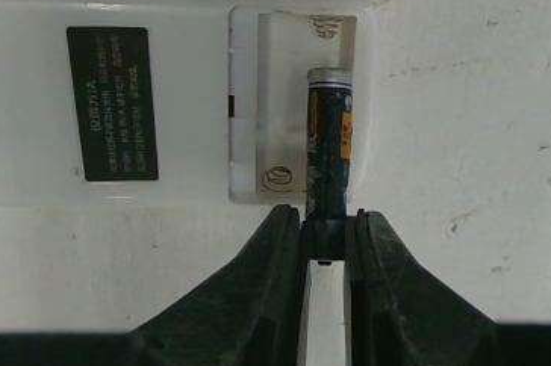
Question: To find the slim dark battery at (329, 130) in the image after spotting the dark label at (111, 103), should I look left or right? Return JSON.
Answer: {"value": "right"}

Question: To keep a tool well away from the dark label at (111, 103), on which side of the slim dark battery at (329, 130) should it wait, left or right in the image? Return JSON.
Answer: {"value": "right"}

